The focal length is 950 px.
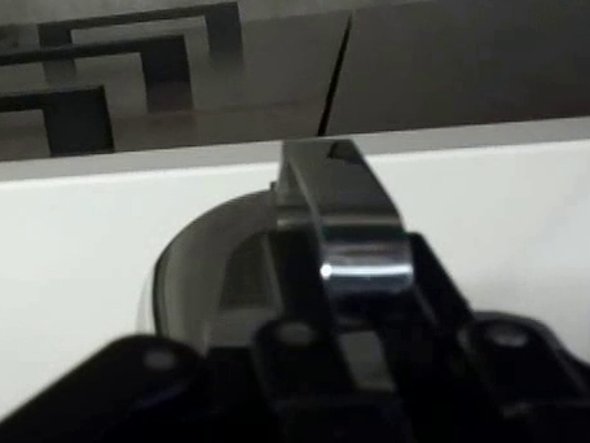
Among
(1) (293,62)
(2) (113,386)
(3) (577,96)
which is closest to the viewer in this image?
(2) (113,386)

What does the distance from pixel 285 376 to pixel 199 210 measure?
26.8cm

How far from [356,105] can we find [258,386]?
429mm

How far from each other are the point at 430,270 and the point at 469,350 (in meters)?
0.028

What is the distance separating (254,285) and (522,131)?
0.244 meters

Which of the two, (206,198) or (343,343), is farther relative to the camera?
(206,198)

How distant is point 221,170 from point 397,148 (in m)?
0.069

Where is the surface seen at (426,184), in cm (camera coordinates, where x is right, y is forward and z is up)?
(4.9, 37.4, 1.4)

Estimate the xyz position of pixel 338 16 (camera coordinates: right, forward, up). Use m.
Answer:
(0.048, 1.115, 0.239)

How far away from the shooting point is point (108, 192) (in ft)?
1.266

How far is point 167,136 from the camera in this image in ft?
1.688

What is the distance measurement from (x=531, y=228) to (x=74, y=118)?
24.2cm

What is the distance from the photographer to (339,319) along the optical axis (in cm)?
14.8

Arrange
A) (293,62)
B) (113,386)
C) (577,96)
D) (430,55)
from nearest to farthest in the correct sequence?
(113,386)
(577,96)
(430,55)
(293,62)

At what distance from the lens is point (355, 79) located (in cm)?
63.9

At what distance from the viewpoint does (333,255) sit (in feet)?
0.491

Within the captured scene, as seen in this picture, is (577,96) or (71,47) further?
(71,47)

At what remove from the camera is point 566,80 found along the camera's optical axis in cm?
52.8

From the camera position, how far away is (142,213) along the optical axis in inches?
15.25

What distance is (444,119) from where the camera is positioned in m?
0.461

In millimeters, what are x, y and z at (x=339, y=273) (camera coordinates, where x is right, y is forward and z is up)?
(7, 149, -8)

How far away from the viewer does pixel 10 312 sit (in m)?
0.406

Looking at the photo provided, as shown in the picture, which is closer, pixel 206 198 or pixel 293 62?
pixel 206 198
